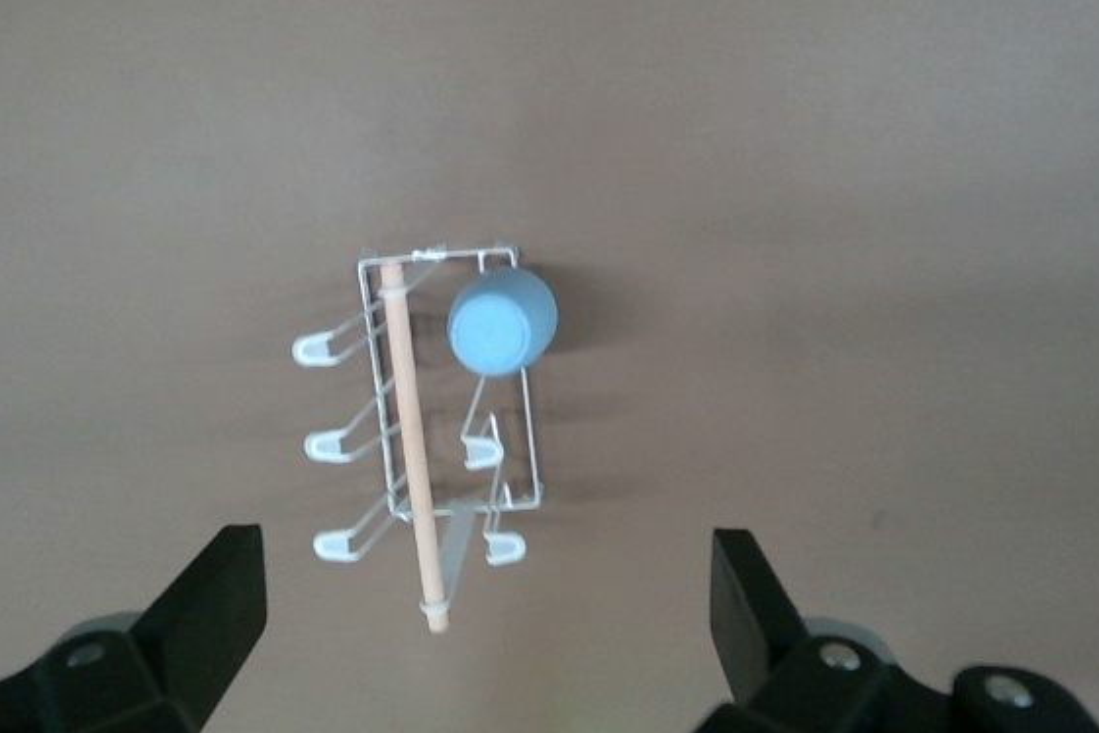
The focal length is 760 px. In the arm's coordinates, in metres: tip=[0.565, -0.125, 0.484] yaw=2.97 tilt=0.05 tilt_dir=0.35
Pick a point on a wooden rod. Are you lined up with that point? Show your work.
Wooden rod: pixel (392, 273)
Spot straight below the gripper: (543, 314)
Offset right in the picture ≈ -0.091 m
Offset up in the picture ≈ 0.037 m
Picture right, in the arm's axes = (cos(yaw), sin(yaw)) = (cos(2.97), sin(2.97)) = (-0.985, 0.171)
Picture up, in the arm's axes = (-sin(yaw), cos(yaw)) = (-0.171, -0.985)
Move = offset right × picture right + offset up × picture up = -0.091 × (-0.985, 0.171) + 0.037 × (-0.171, -0.985) = (0.083, -0.052) m
Target = tip + move = (0.565, -0.125) + (0.083, -0.052) = (0.648, -0.177) m
Distance to move = √(0.083² + (-0.052)²) = 0.098 m
Lined up (within 0.02 m)? 0.098 ≥ 0.02, so no
